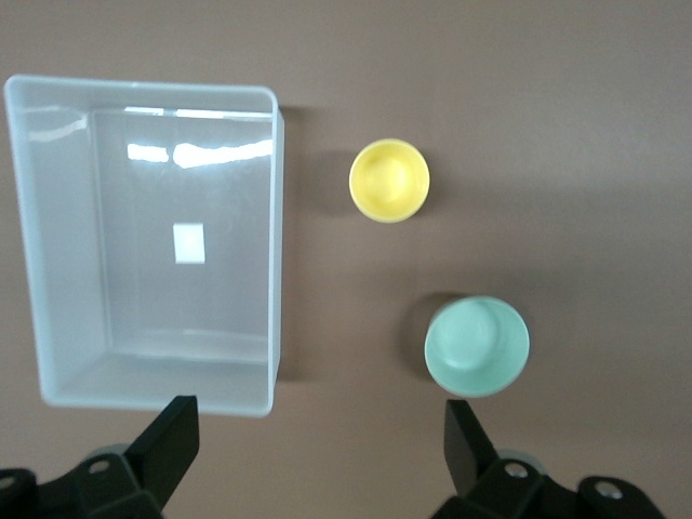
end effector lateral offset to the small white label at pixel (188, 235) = 18 cm to the left
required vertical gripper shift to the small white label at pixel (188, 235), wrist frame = 7 cm up
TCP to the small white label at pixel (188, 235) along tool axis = 34 cm
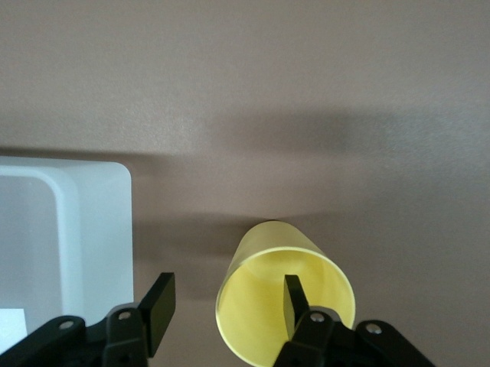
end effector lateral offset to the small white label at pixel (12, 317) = 19 cm to the left
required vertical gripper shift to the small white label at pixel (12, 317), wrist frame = 6 cm down
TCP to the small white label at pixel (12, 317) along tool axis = 8 cm
